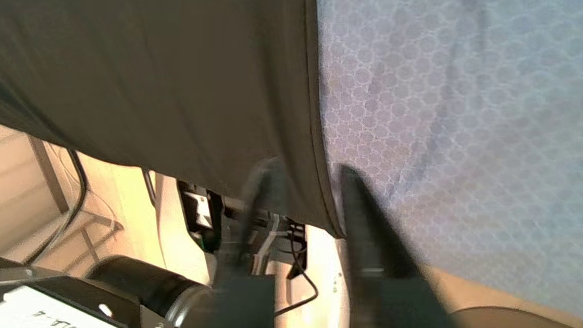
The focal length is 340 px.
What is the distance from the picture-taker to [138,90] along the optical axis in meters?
0.23

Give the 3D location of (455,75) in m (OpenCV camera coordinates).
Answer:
(0.076, -0.041, 0.158)

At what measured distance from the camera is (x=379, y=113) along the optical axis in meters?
0.18

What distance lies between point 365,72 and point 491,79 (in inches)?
2.23

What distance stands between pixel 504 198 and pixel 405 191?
0.05m

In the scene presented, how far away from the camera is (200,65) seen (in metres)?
0.20

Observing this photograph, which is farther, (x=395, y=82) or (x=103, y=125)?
(x=103, y=125)

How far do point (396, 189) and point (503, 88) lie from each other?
78 millimetres

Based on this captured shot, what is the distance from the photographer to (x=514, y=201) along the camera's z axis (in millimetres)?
178

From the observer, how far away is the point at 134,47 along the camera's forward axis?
0.677ft

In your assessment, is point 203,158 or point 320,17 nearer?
point 320,17

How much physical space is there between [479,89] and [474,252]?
0.10 meters

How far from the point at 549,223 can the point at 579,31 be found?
0.10m

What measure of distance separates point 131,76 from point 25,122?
6.21 inches

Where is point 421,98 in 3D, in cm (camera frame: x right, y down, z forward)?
(6.5, -3.3, 17.0)

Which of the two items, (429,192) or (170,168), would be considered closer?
(429,192)

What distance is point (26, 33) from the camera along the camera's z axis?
0.762 ft

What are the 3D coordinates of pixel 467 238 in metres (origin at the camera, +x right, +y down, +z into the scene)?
(0.105, 0.045, 0.202)

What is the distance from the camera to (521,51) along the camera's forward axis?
14.3 cm

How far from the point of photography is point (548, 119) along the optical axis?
15.3 centimetres

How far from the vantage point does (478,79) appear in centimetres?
15.5
